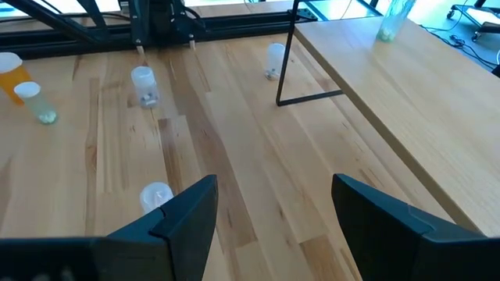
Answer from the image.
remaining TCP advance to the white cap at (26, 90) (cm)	25.1
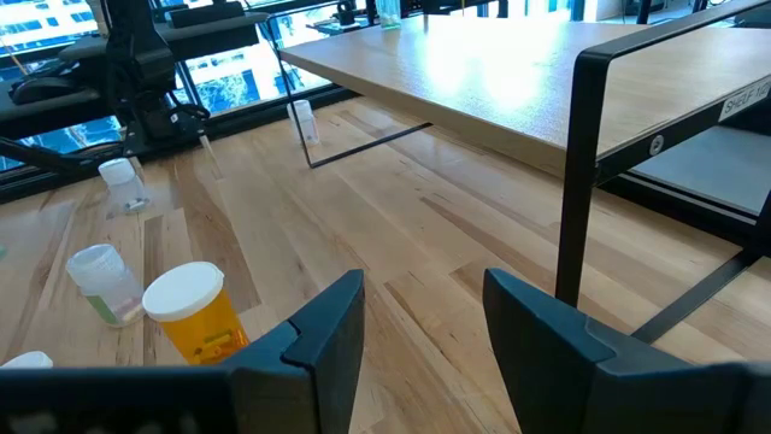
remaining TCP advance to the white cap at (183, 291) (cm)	10.4
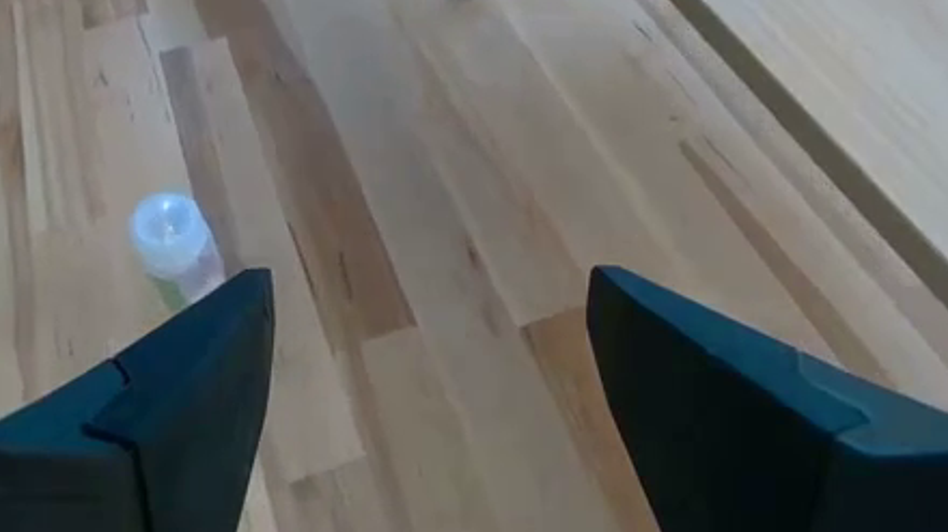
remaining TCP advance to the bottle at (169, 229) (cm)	18.1
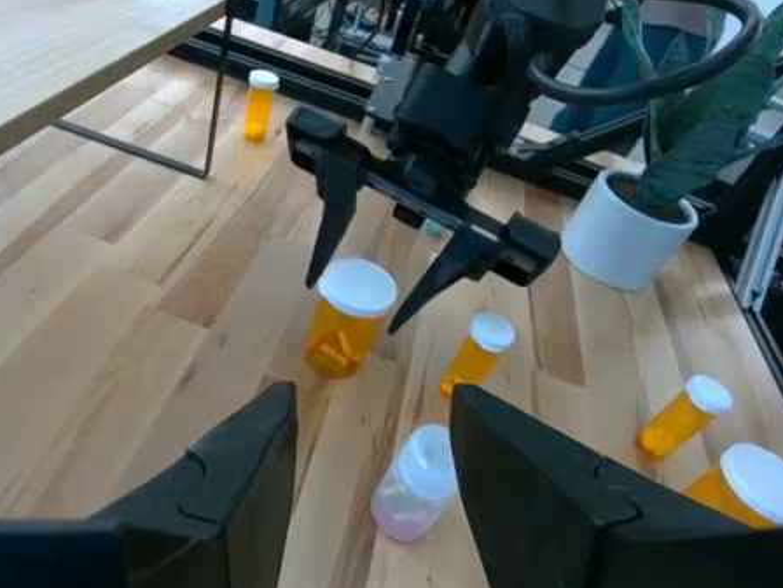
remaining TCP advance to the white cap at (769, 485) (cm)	15.2
